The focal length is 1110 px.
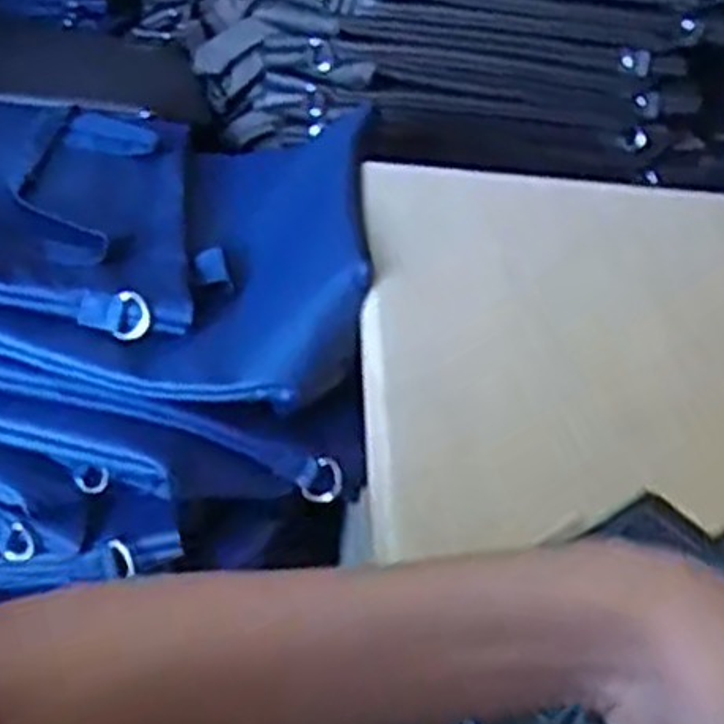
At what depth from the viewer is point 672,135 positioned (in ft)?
3.40

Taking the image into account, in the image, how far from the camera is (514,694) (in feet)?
1.06

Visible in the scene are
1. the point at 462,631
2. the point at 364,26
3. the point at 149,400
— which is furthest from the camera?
the point at 364,26

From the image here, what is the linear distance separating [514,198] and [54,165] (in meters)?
0.34

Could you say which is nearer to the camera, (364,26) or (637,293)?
(637,293)

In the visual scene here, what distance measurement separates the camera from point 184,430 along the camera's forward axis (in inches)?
25.20

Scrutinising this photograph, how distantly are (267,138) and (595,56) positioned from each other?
0.962 ft

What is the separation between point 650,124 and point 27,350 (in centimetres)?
62.7

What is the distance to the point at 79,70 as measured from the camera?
112.6cm

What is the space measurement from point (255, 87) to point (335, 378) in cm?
42.0

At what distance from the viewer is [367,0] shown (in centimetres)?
90.1

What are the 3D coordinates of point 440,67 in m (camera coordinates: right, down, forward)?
(0.066, -0.250, 0.928)

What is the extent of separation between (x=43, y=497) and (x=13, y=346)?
0.295ft

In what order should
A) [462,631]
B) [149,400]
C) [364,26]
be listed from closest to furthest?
[462,631], [149,400], [364,26]

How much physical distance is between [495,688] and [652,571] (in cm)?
5.5

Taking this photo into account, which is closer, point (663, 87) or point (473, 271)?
point (473, 271)

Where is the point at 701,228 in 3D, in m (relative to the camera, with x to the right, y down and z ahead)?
(0.201, -0.082, 0.682)

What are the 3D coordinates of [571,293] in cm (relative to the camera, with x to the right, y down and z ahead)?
(11.6, -4.0, 63.6)

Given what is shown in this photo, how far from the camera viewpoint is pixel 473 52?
925 mm

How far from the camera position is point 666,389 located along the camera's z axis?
23.15 inches

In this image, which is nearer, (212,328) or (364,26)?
(212,328)

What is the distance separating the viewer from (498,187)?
71.1cm

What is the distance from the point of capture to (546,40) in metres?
0.92
